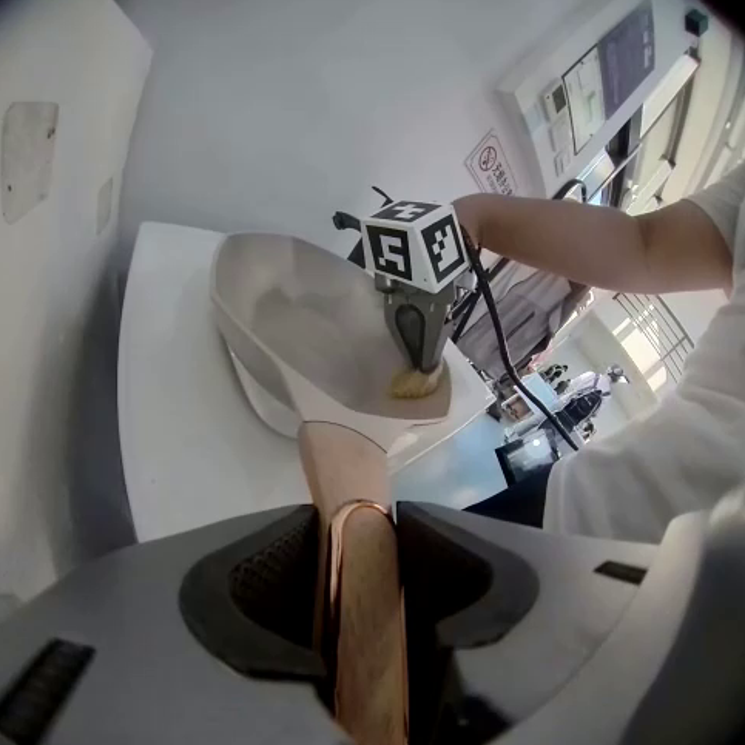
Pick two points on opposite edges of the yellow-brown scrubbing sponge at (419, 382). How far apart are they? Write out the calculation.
Actual size ~ 6.4 cm
Opposite edges: (391, 389), (439, 378)
Size in the image = sqrt((439 - 391)**2 + (389 - 378)**2) = 49 px
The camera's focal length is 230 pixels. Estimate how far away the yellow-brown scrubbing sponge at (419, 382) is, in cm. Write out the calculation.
Depth = focal length * actual size / size in the image = 230 * 6.4 / 49 = 30.0 cm
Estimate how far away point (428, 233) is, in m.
0.172
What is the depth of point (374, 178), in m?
0.361
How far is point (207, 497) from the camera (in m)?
0.133
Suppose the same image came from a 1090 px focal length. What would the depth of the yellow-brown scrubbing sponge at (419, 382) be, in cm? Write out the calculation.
Depth = focal length * actual size / size in the image = 1090 * 6.4 / 49 = 142.4 cm
